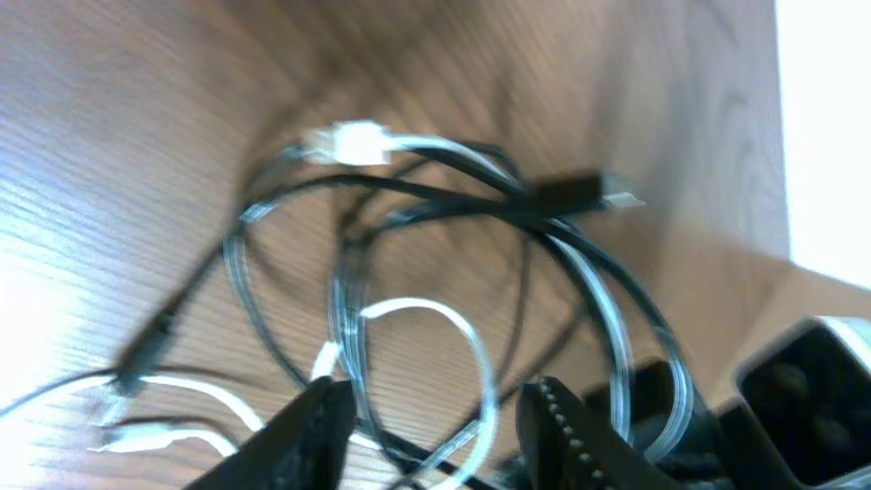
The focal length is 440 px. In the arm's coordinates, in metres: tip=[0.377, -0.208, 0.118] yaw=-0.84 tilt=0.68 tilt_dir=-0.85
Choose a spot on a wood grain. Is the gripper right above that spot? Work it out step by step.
Wood grain: at (158, 90)
Spot straight below the gripper: (247, 218)
Gap right in the picture ~ -0.021 m
Gap up in the picture ~ 0.052 m
Picture right, in the arm's axes = (cos(yaw), sin(yaw)) = (cos(-0.84), sin(-0.84)) = (0.667, -0.745)
Picture up, in the arm's axes = (-sin(yaw), cos(yaw)) = (0.745, 0.667)
Move = gap right * picture right + gap up * picture up = -0.021 * (0.667, -0.745) + 0.052 * (0.745, 0.667) = (0.025, 0.050) m
Goal = tip + move = (0.377, -0.208) + (0.025, 0.050) = (0.402, -0.158) m
Length of the move = sqrt(0.025**2 + 0.050**2) = 0.056 m
Lined up (within 0.02 m)? 0.056 >= 0.02, so no
